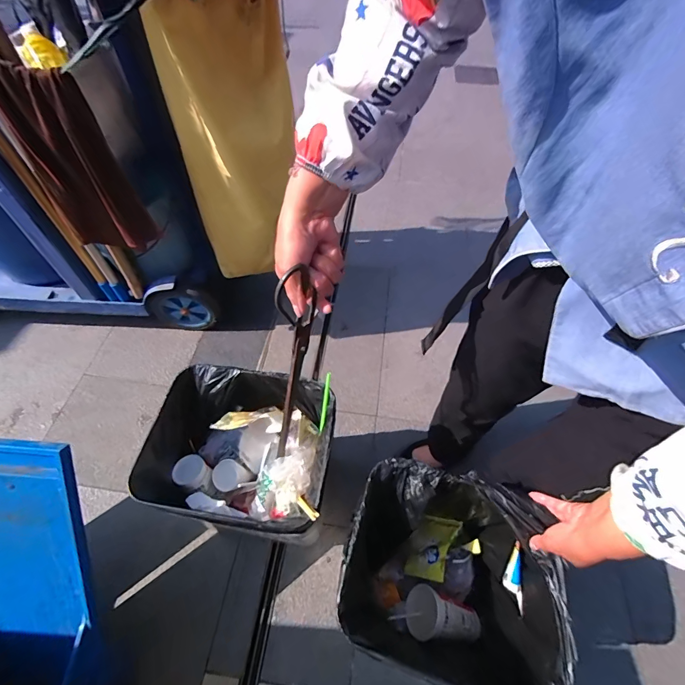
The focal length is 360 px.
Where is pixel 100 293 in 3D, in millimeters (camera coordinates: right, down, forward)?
(-768, -155, 1153)

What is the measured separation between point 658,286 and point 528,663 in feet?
2.081

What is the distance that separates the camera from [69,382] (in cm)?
112.6

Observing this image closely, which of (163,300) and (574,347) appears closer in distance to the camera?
(574,347)

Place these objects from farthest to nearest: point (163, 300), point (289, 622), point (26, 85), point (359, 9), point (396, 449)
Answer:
point (163, 300), point (396, 449), point (289, 622), point (26, 85), point (359, 9)

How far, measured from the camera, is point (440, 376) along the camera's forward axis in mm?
1132

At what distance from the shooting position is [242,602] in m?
0.809

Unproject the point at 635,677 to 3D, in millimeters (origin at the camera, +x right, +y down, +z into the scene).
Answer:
(628, 717, 783)

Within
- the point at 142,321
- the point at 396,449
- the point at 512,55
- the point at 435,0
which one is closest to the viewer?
the point at 512,55

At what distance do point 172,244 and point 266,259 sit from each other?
0.988ft

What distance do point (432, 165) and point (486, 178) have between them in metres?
0.252

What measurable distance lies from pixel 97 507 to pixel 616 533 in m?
1.080

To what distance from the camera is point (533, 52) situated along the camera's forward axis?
0.651 ft

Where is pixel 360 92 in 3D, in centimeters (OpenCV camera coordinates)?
(1.7, -22.9, 32.9)

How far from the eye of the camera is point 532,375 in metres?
0.565

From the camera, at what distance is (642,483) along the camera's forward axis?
13.32 inches

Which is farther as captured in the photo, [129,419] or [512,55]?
[129,419]

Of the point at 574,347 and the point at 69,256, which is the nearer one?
the point at 574,347

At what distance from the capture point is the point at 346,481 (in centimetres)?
95.9

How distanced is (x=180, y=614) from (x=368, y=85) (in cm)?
96.6

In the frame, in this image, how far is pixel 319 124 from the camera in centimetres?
35.1

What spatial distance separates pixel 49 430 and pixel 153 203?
70.6 cm

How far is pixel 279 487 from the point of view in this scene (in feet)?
2.081
